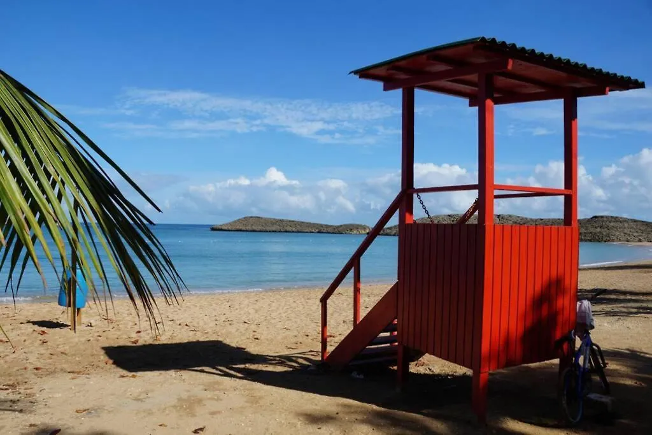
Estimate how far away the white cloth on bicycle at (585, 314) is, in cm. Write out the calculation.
Opposite edges: (583, 299), (589, 330)
Actual size ~ 33.3 cm
Size in the image = sqrt((589 - 583)**2 + (330 - 299)**2) = 32 px
Focal length ~ 550 px
Distance = focal length * actual size / size in the image = 550 * 33.3 / 32 = 572.3 cm
